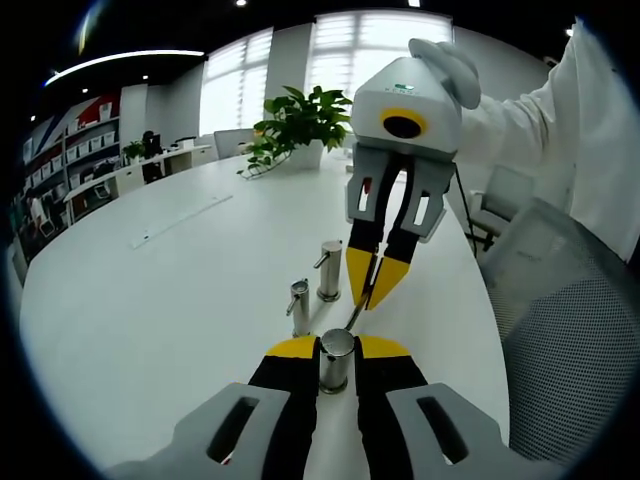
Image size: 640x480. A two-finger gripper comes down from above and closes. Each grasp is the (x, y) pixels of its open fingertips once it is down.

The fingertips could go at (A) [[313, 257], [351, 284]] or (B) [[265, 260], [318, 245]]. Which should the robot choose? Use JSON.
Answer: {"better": "A", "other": "misses"}

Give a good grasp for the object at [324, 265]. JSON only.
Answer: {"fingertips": [[306, 258], [352, 287]]}

